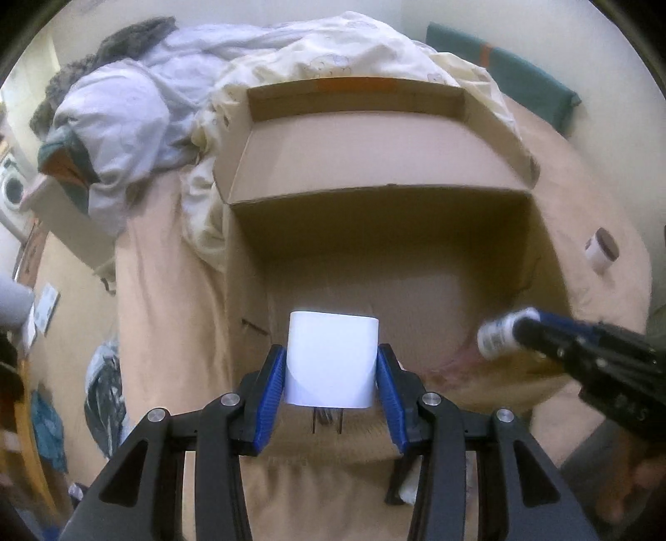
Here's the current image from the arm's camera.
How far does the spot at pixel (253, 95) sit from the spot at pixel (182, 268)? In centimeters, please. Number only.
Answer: 23.5
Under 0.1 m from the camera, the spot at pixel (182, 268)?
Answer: no
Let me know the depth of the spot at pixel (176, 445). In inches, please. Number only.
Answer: 2.4
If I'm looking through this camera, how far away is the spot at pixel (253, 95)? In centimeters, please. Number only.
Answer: 24.0
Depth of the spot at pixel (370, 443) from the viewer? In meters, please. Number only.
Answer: 0.145
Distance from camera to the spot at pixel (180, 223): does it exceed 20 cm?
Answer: yes
